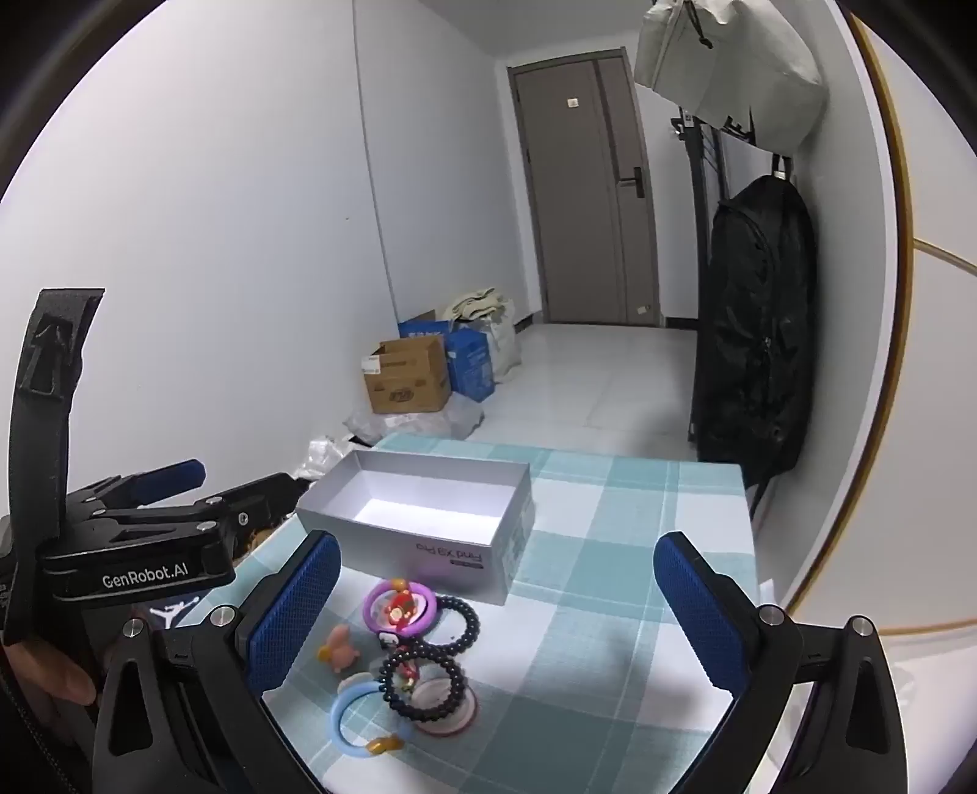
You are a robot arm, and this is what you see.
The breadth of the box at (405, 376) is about 0.28 m.
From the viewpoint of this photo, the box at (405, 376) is 1.21 m away.
